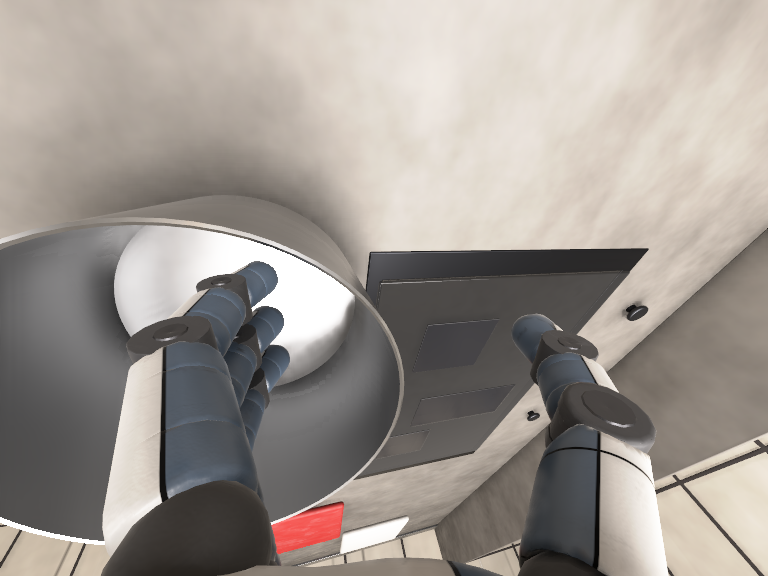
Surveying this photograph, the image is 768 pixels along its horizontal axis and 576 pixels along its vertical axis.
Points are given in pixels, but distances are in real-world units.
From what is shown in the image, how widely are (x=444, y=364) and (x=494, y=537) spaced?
1235 mm

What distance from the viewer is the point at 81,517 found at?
176mm

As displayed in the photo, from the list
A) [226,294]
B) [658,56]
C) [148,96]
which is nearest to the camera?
[226,294]

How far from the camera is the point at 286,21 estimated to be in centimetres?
17.2

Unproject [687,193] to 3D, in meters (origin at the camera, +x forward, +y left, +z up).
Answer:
(0.347, -0.386, 0.120)

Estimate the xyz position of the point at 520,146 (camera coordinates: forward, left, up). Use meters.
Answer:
(0.259, -0.129, 0.134)

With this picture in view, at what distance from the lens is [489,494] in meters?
1.20

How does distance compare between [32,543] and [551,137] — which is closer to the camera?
[551,137]

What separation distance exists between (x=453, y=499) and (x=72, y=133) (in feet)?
5.64

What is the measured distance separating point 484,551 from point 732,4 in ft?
5.85

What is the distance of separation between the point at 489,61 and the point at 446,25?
0.04 meters

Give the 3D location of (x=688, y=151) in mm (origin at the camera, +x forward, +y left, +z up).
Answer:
(306, -341, 153)

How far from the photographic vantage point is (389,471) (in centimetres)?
81.4

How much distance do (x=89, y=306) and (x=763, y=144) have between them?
2.337ft

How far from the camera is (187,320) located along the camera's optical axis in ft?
0.24

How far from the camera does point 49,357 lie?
0.18 meters

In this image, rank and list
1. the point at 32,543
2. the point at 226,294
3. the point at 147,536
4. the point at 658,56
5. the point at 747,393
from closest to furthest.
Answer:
the point at 147,536, the point at 226,294, the point at 658,56, the point at 747,393, the point at 32,543

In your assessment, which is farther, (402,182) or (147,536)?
(402,182)

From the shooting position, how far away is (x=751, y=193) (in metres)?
0.38

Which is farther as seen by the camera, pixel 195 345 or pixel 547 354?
pixel 547 354

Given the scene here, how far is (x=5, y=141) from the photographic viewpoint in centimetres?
17.9

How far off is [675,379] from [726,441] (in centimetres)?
11.3

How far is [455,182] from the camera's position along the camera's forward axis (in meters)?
0.27
